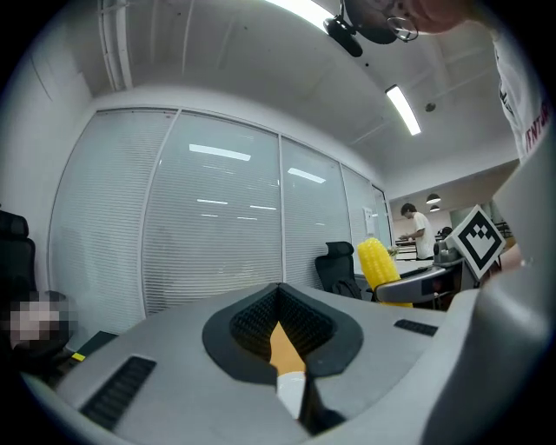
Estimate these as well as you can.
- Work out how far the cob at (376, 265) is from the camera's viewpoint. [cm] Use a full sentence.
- Looking through the camera, the cob at (376, 265) is about 16 cm away.
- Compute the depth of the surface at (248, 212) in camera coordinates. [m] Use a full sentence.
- The surface at (248, 212) has a depth from the camera of 1.05 m.
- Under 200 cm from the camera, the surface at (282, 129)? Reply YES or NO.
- YES
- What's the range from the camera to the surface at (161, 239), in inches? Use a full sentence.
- From the lens, the surface at (161, 239) is about 28 in away.
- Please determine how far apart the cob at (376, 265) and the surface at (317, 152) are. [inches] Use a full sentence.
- Taking depth into account, the cob at (376, 265) and the surface at (317, 152) are 72 in apart.
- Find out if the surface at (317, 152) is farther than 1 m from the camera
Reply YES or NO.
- YES
